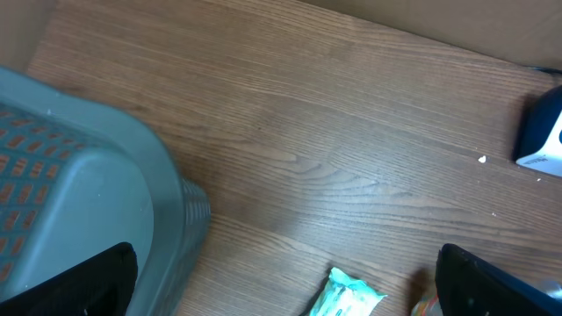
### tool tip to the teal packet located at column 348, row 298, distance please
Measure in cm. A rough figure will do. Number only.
34

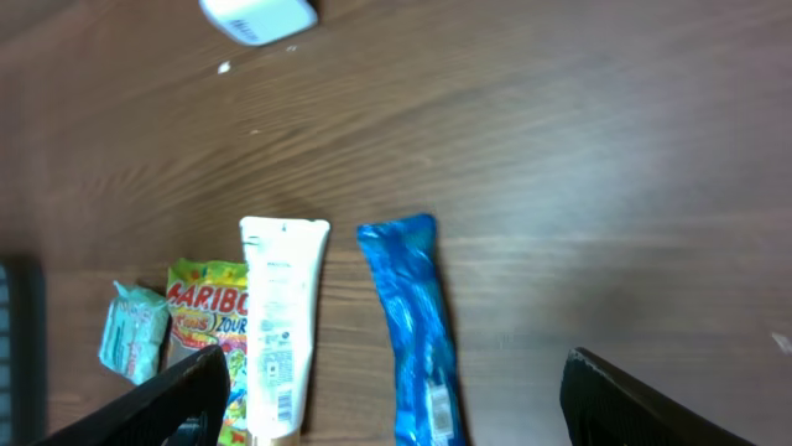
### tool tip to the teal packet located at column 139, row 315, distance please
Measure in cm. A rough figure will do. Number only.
44

